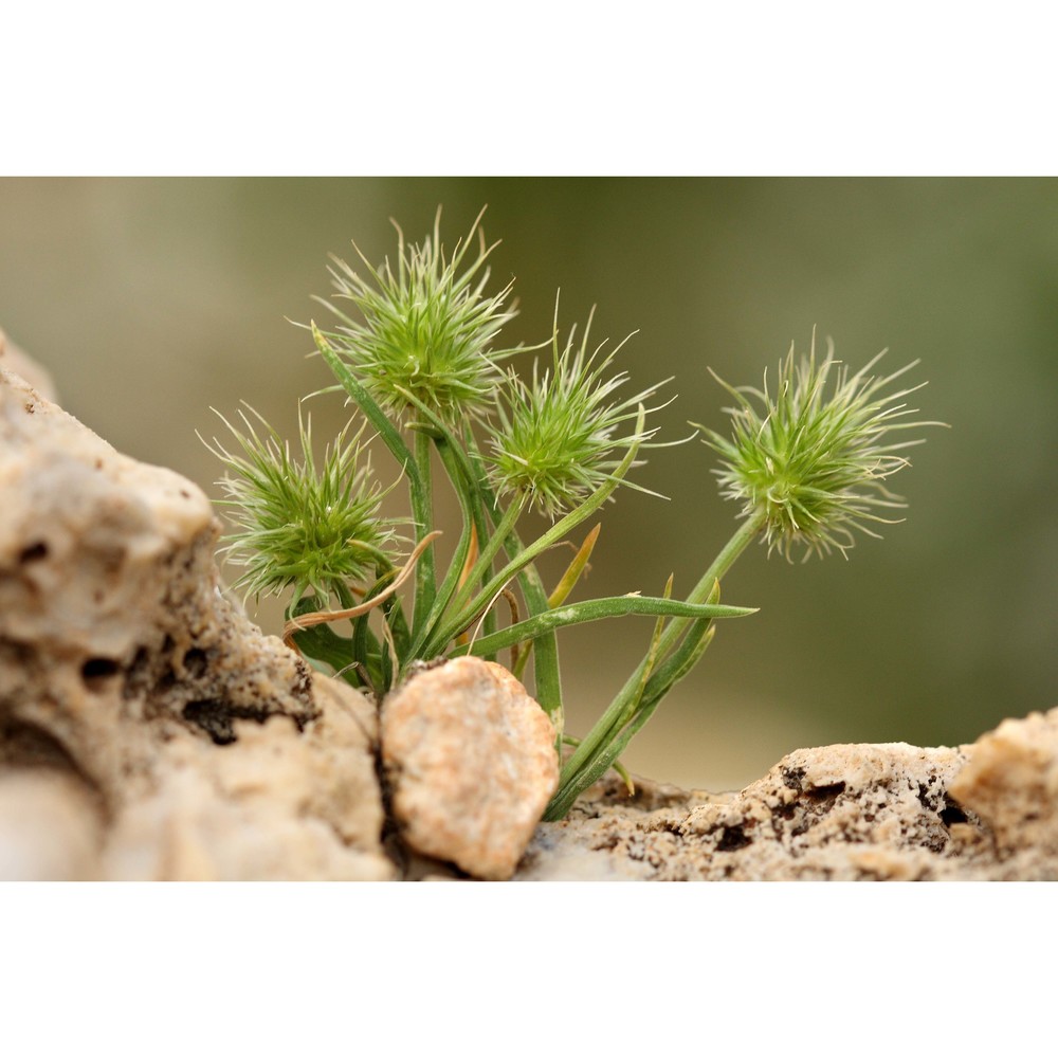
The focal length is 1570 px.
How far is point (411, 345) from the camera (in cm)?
11.2
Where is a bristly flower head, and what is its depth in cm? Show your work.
Pixel: (815, 451)
Edge pixels: (762, 527), (885, 351)
Apparent span = sqrt((885 - 762)^2 + (527 - 351)^2) = 215 px
Real span ≈ 1.5 cm
Depth = focal length * real span / apparent span = 1570 * 1.5 / 215 = 11.0 cm
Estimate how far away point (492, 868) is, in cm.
9.8
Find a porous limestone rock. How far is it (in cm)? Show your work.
Pixel: (469, 765)
Edge pixels: (450, 661), (490, 879)
Apparent span = sqrt((490 - 450)^2 + (879 - 661)^2) = 222 px
Real span ≈ 1.4 cm
Depth = focal length * real span / apparent span = 1570 * 1.4 / 222 = 9.9 cm
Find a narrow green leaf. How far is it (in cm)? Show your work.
Pixel: (595, 615)
Edge pixels: (451, 651), (755, 610)
Apparent span = sqrt((755 - 451)^2 + (651 - 610)^2) = 307 px
Real span ≈ 2.2 cm
Depth = focal length * real span / apparent span = 1570 * 2.2 / 307 = 11.3 cm
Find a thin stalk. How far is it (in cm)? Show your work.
Pixel: (662, 649)
Edge pixels: (554, 799), (762, 513)
Apparent span = sqrt((762 - 554)^2 + (799 - 513)^2) = 354 px
Real span ≈ 2.6 cm
Depth = focal length * real span / apparent span = 1570 * 2.6 / 354 = 11.5 cm
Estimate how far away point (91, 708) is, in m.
0.09
